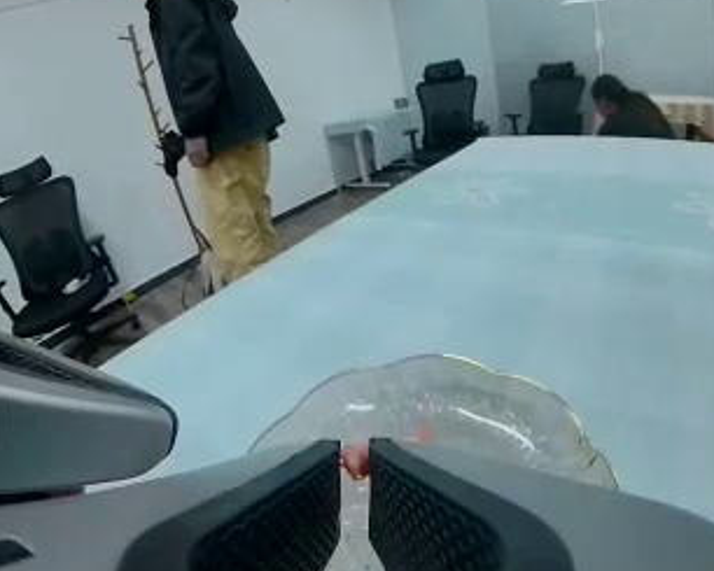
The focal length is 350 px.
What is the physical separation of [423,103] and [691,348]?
2.849 m

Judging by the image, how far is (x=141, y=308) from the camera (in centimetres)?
208.7

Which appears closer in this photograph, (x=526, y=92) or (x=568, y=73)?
(x=568, y=73)

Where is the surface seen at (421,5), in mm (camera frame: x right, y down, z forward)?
(640, -2830, 2932)

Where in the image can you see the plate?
(521, 406)

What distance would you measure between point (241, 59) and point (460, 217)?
0.913 meters

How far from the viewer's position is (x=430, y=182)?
0.604 m

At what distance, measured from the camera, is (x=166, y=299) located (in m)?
2.142

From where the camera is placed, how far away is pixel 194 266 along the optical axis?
2553mm

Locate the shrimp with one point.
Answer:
(358, 462)

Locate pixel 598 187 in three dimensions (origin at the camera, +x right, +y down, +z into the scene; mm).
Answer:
(350, -139, 438)

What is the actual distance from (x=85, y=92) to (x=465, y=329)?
2635 mm

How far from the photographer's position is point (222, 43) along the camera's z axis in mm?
878

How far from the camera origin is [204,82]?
2.834 ft

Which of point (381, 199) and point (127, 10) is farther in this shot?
point (127, 10)

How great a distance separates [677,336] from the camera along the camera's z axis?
0.607 feet

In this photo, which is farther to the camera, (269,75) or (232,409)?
(269,75)

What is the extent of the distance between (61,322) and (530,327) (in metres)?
1.832

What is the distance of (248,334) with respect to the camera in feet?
0.988
